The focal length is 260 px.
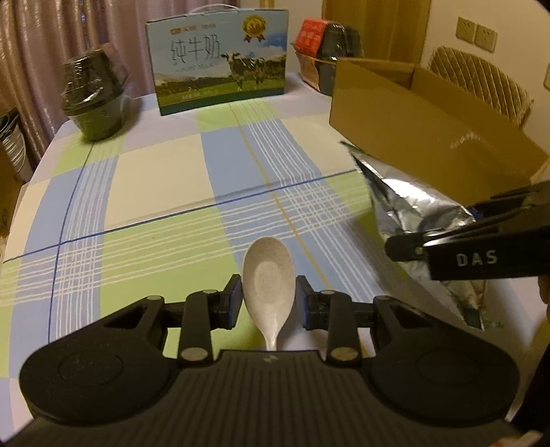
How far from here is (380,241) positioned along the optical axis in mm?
264

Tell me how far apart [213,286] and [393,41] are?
3.135 ft

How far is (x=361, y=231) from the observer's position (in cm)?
27.3

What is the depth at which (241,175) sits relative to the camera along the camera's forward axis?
1.095ft

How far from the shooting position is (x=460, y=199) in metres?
0.233

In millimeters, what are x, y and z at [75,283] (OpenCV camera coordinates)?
(-211, 70, 214)

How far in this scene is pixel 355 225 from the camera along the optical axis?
0.921ft

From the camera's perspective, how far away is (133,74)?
1.087m

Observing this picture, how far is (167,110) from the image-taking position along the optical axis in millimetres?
453

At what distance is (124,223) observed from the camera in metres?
0.274

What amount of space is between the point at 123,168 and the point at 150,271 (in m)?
0.202

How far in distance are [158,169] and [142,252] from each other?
5.71 inches

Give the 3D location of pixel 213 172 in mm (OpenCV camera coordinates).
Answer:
(-77, -62, 337)

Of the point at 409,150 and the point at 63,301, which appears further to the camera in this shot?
the point at 409,150

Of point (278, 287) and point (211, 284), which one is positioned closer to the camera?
point (278, 287)

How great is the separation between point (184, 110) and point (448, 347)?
0.537 meters

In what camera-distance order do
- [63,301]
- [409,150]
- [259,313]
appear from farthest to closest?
[409,150]
[63,301]
[259,313]

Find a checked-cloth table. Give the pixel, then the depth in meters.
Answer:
[155, 179], 0.326 meters
